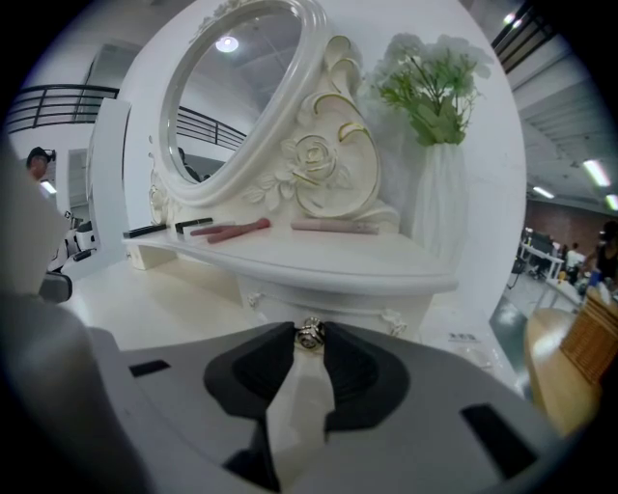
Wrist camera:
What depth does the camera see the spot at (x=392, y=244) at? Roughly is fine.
Approximately 145 millimeters.
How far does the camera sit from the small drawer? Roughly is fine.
Approximately 107 millimeters.
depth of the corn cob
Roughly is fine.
No corn cob in this image.
